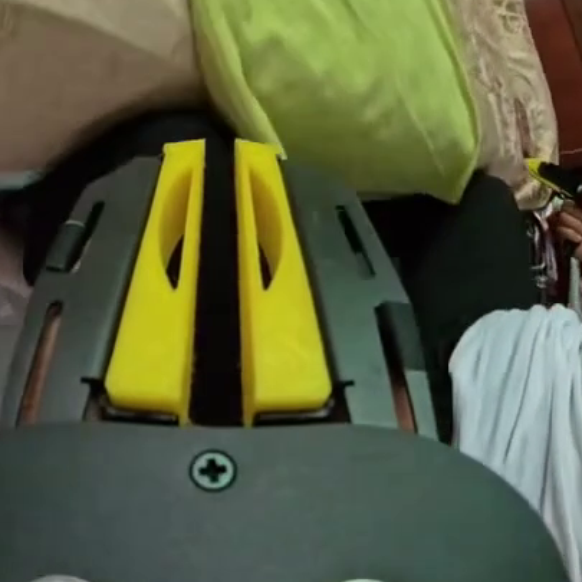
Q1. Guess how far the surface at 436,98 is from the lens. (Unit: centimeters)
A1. 69.1 centimeters.

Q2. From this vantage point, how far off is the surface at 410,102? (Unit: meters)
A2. 0.625 meters.

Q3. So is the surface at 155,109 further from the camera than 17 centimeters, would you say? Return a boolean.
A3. True

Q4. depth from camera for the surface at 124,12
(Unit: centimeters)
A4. 25.4 centimeters.

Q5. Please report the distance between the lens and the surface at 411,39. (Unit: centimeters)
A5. 64.0 centimeters.

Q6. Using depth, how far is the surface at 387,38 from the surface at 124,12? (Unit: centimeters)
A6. 48.7 centimeters.

